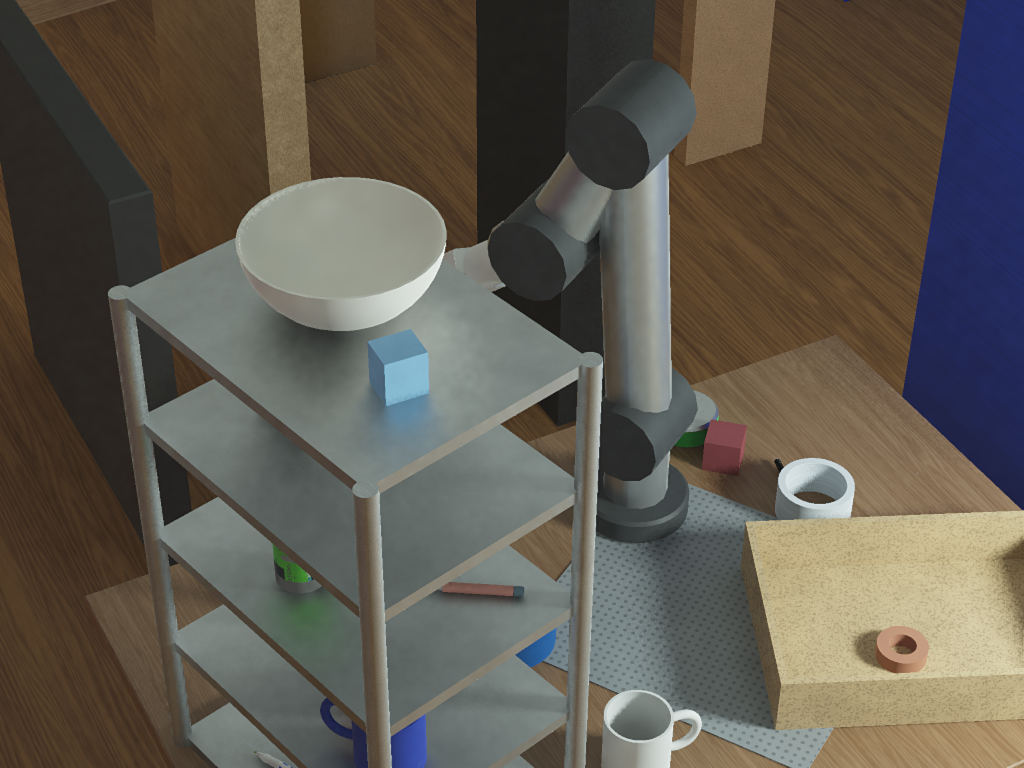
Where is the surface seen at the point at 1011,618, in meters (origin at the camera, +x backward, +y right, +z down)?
(-2.463, 0.589, 0.277)

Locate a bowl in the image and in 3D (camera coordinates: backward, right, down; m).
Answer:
(341, 251), at (-1.952, -0.159, -0.124)

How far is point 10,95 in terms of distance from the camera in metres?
3.530

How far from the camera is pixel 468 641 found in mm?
2001

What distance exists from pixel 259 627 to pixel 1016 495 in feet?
4.199

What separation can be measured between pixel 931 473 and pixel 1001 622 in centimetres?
27.1

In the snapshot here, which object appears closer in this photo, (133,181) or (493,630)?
(493,630)

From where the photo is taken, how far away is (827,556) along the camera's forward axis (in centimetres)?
251.7

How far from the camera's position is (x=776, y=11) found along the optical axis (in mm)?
5149

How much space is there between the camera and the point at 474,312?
190.3 cm

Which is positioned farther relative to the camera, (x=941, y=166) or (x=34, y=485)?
(x=34, y=485)

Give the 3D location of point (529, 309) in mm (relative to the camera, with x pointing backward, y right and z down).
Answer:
(-3874, 32, -138)

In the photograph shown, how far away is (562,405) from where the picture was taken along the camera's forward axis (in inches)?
153.33

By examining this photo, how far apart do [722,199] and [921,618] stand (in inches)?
85.08

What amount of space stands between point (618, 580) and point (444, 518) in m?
0.639

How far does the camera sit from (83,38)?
5.026 metres

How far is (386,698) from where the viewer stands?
6.139 feet

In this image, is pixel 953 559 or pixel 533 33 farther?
pixel 533 33
